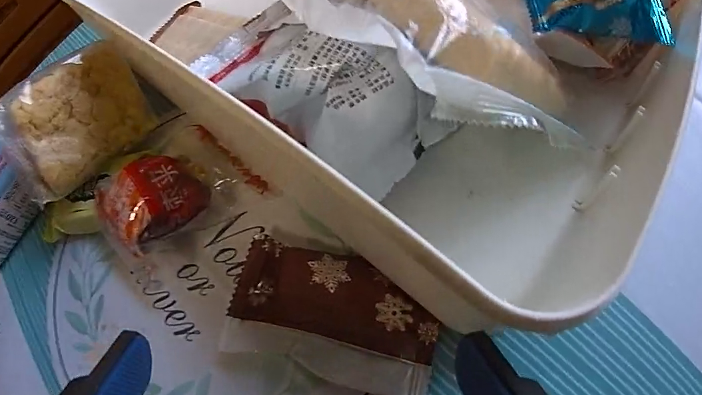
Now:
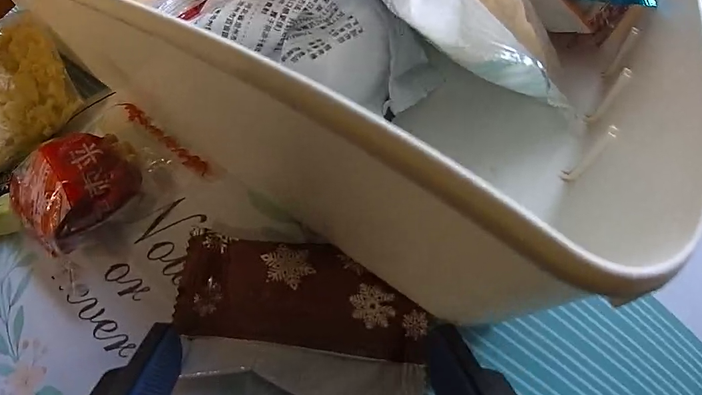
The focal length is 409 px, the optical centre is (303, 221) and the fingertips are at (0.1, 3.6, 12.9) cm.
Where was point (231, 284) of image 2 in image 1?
[281, 282]
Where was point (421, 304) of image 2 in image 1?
[436, 315]
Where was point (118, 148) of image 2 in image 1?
[191, 168]
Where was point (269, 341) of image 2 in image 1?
[307, 334]
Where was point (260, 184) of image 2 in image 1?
[308, 207]
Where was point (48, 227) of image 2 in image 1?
[132, 234]
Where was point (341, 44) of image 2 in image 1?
[374, 93]
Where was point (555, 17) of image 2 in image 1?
[577, 56]
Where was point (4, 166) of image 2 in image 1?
[89, 176]
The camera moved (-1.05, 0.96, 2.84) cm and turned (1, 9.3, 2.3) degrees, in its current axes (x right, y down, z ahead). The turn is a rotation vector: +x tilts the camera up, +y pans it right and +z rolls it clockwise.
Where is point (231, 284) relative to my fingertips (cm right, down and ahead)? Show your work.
Same point in image 1: (281, 282)
Lens distortion: too large to triangulate
Estimated depth ≈ 12.4 cm
Right of the camera = (x - centre x) · depth / focal length = (231 - 303) · 12.4 / 409 = -2.2 cm
Down from the camera = (y - centre y) · depth / focal length = (284 - 221) · 12.4 / 409 = 1.9 cm
Offset = (right, down, depth) - fingertips = (-2.2, 1.9, 12.4) - (0.1, 3.6, 12.9) = (-2.3, -1.7, -0.5) cm
Is that point where the fingertips would close? maybe
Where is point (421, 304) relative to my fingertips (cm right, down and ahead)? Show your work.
Same point in image 1: (436, 315)
Lens distortion: small
Corrected for the turn = (436, 315) rotated by (-1, -9.3, -2.3) degrees = (370, 315)
Shift in x = 370 - 421 = -51 px
Pixels from centre = 370 - 303 = 67 px
Depth = (focal length · move right - pixels from centre · move ahead) / shift = (409 · (-1.05) - 67 · 2.84) / (-51) = (-429.45 - 190.28) / (-51) = -619.73 / (-51) = 12.2 cm
Right of the camera ≈ 3.7 cm
Down from the camera ≈ 2.5 cm
Offset = (right, down, depth) - fingertips = (3.7, 2.5, 12.2) - (0.1, 3.6, 12.9) = (3.6, -1.1, -0.7) cm
Is that point where the fingertips would close? maybe
